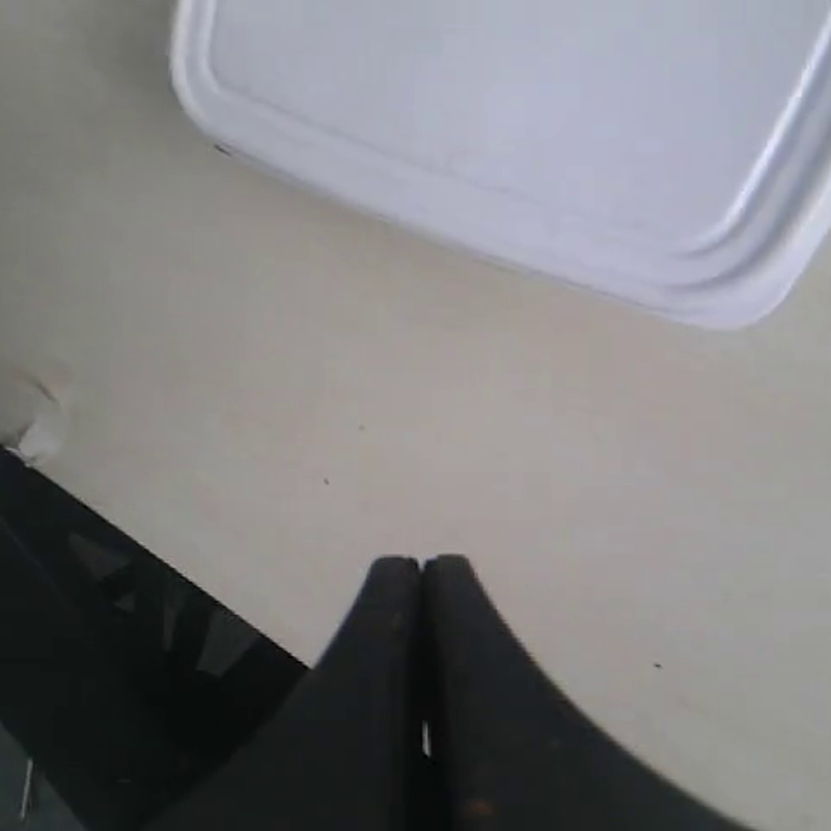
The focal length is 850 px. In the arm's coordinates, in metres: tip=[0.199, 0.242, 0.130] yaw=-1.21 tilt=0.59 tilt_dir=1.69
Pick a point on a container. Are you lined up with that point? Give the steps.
Container: pixel (553, 122)
Where the gripper would land: (703, 404)
Offset right in the picture ≈ -0.028 m
Offset up in the picture ≈ 0.076 m
Picture right, in the arm's axes = (cos(yaw), sin(yaw)) = (cos(-1.21), sin(-1.21)) = (0.353, -0.936)
Picture up, in the arm's axes = (-sin(yaw), cos(yaw)) = (0.936, 0.353)
Move = offset right × picture right + offset up × picture up = -0.028 × (0.353, -0.936) + 0.076 × (0.936, 0.353) = (0.061, 0.053) m
New position = tip + move = (0.199, 0.242) + (0.061, 0.053) = (0.260, 0.295) m
Distance to move = √(0.061² + 0.053²) = 0.081 m
Lined up (within 0.02 m)? 0.081 ≥ 0.02, so no
